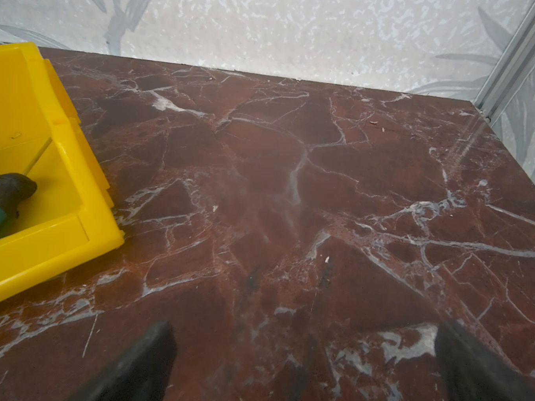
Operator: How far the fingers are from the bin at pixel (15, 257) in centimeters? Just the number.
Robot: 16.9
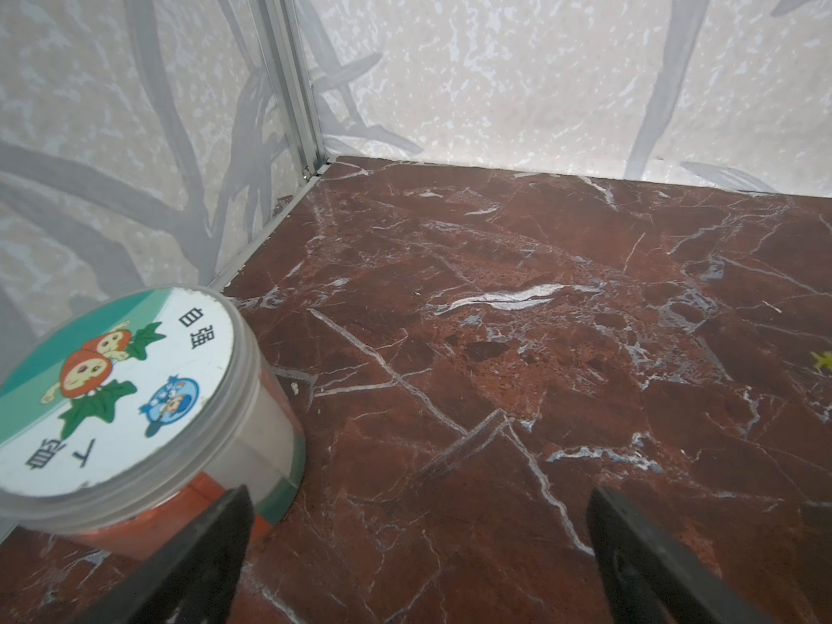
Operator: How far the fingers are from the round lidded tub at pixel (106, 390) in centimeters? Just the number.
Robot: 10.7
